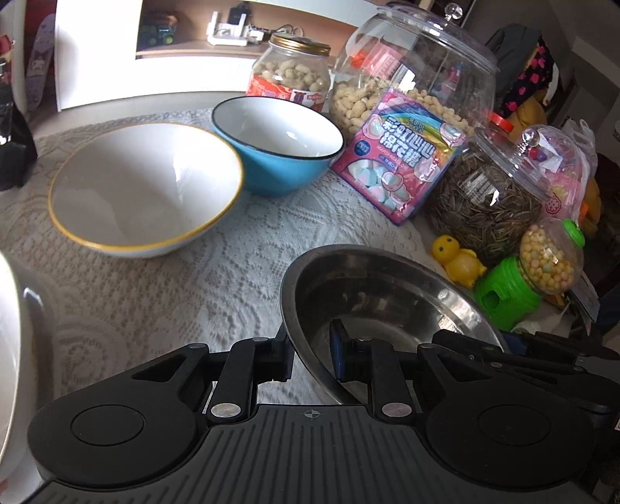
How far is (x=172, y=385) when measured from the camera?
2.57 inches

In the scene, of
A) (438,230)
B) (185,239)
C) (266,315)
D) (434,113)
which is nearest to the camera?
(185,239)

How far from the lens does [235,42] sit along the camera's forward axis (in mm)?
1333

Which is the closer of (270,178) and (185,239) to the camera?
(185,239)

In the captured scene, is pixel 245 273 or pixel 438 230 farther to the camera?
pixel 438 230

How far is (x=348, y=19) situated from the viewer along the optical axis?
1303mm

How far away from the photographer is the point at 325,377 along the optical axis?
10.6 cm

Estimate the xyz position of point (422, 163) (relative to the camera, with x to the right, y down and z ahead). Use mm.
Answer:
(130, -107, 307)

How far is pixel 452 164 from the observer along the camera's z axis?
1.008ft

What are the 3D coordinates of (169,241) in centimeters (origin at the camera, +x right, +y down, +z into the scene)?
(-8.0, -0.8, 15.1)

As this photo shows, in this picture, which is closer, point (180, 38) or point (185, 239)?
point (185, 239)

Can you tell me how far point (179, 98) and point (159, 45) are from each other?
35.9 cm

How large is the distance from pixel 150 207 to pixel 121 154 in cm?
5.9

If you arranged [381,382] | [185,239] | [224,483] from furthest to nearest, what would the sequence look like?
[185,239], [381,382], [224,483]

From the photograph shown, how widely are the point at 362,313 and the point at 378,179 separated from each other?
0.662 ft

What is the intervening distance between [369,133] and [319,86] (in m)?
0.106

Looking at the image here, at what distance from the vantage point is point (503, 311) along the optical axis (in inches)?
10.75

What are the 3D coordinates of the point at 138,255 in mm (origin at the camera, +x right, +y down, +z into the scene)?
(-104, 0, 153)

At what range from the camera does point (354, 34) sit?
1.193ft

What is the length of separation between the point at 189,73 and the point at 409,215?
149.1 cm

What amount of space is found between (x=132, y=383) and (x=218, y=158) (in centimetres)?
20.3

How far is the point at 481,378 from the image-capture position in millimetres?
70

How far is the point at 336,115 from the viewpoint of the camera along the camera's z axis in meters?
0.417
